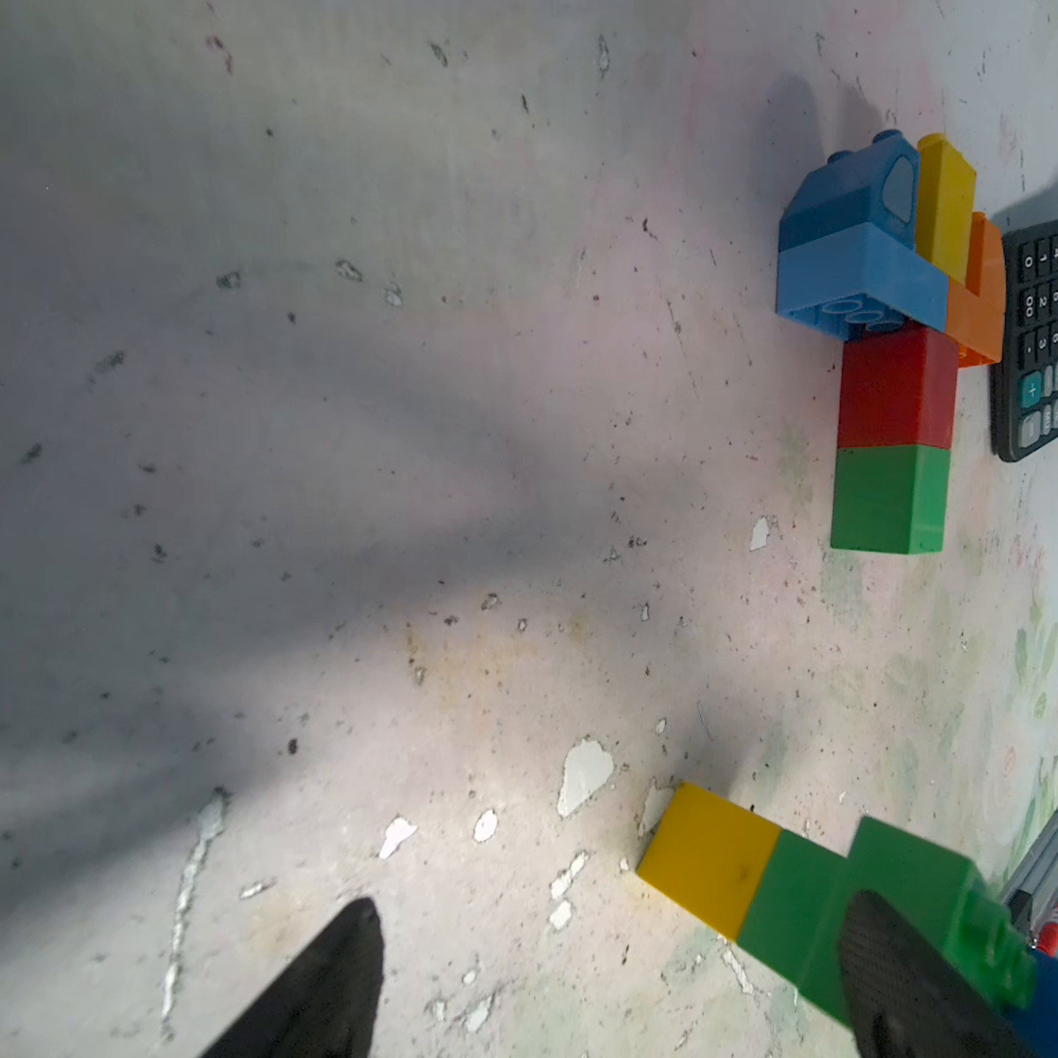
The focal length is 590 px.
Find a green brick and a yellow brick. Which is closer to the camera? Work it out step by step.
Green brick: at (893, 482), depth: about 22.2 cm
Yellow brick: at (711, 850), depth: about 17.2 cm
Comparison: 17.2 < 22.2
Closer to the camera: yellow brick
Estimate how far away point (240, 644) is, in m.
0.11
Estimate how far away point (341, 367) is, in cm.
11.5
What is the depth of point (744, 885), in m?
0.16
